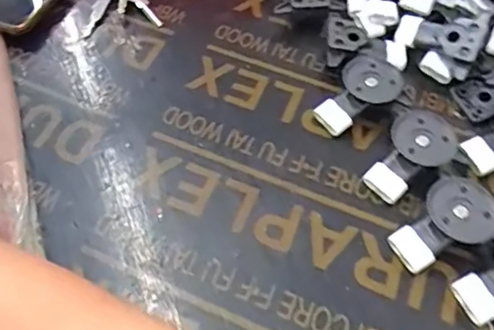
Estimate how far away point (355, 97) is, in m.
0.41
